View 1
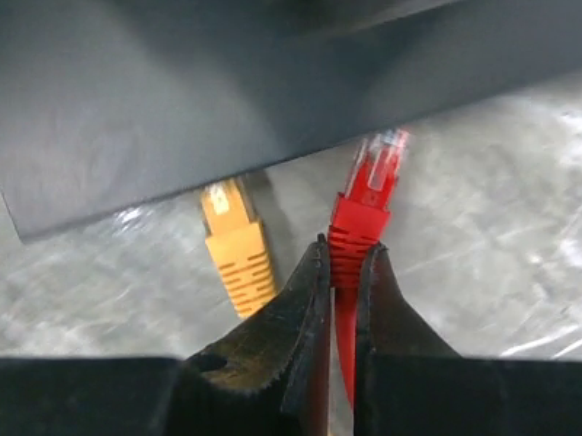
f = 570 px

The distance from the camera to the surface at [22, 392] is 3.6 cm.
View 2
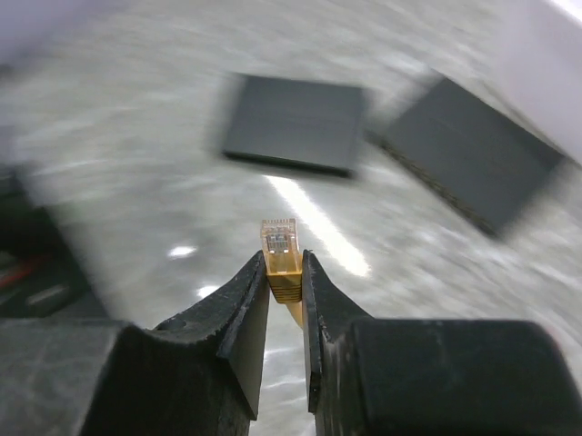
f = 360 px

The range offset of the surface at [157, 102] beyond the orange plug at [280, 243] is 32.4 cm.
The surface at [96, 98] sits 45.8 cm from the camera.
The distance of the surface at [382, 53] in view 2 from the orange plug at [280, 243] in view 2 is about 37.8 cm.
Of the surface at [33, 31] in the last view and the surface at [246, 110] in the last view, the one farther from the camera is the surface at [33, 31] in the last view.
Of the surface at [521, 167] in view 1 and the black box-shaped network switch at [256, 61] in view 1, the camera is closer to the black box-shaped network switch at [256, 61] in view 1.
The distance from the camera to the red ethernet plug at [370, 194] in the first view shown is 13.8 cm.
